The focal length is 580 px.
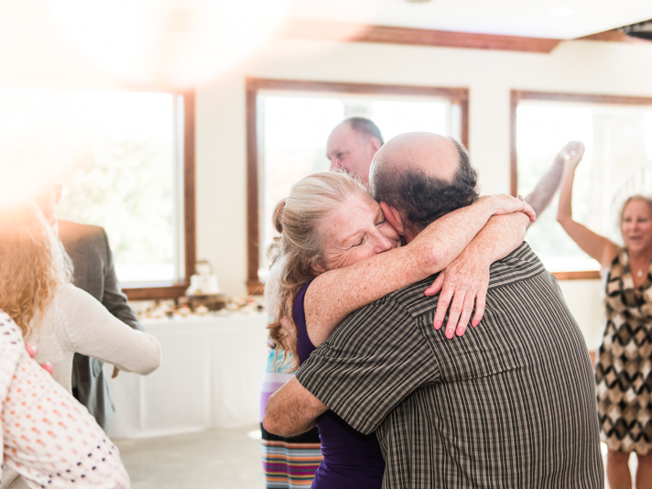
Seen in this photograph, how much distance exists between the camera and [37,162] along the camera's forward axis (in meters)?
1.92

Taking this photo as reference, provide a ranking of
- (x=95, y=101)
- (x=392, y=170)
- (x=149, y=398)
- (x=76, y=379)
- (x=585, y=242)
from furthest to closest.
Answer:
(x=95, y=101), (x=149, y=398), (x=585, y=242), (x=76, y=379), (x=392, y=170)

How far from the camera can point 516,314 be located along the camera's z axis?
101 cm

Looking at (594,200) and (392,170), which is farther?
(594,200)

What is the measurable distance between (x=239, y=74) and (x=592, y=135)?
388 centimetres

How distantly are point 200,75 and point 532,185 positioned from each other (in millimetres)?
3509

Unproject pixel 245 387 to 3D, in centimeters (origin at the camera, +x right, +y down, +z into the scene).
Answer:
(-57, 103, 416)

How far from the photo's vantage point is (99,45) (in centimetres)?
467

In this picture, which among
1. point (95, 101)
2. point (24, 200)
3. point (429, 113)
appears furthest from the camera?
point (429, 113)

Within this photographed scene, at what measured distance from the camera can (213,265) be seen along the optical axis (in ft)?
16.5

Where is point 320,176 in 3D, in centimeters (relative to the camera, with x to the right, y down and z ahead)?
(-1, -14, 123)

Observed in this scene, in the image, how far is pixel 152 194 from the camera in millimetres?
5057

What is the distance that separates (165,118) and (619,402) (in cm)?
406

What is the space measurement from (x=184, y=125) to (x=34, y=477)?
14.3 ft

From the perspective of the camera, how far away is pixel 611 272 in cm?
291

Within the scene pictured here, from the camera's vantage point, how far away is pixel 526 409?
3.18 ft

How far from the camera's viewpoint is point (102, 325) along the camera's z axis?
1.52 metres

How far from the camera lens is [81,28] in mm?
4601

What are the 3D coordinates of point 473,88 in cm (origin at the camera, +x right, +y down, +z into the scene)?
(145, -153, 569)

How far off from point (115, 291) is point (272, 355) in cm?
81

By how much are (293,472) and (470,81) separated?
4.71 metres

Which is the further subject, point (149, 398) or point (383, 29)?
point (383, 29)

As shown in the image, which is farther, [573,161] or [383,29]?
[383,29]
